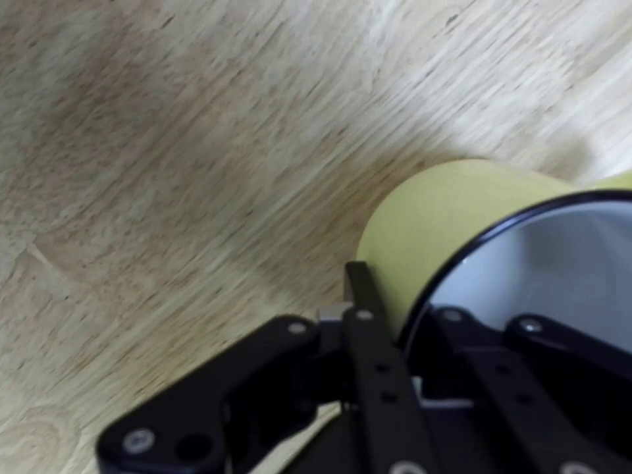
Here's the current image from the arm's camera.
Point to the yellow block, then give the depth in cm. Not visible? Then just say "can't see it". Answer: can't see it
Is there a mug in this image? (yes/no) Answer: yes
